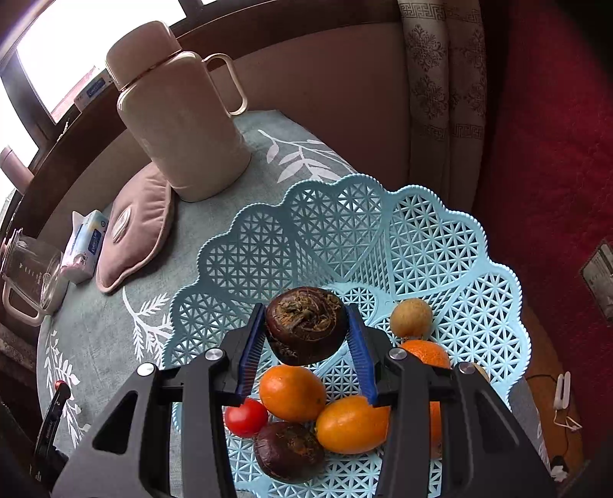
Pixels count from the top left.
Query: From the camera's point of view, is the tan round fruit at column 411, row 317 or pixel column 353, row 317 farther away?
Result: the tan round fruit at column 411, row 317
Query: Seen from the camera, which is farther off, the thermos at column 180, row 115 or the light blue lattice basket at column 345, row 230?
Result: the thermos
Query: Which is nearer to the camera, would you say: pixel column 298, row 100 or the red tomato at column 245, row 418?
Result: the red tomato at column 245, row 418
Query: Pixel column 240, row 170 is how far from the camera?
Result: 28.8 cm
Query: 30 cm — is pixel column 369, row 226 closer than that to the camera? Reply YES or NO.
Result: YES
Query: In terms of distance to the camera, which is greater: pixel column 122, row 374 or pixel column 416, row 107?
Result: pixel column 416, row 107
Query: Tell me how far into the scene pixel column 387, row 126 sits, measured from the camera.
Result: 66.7 cm
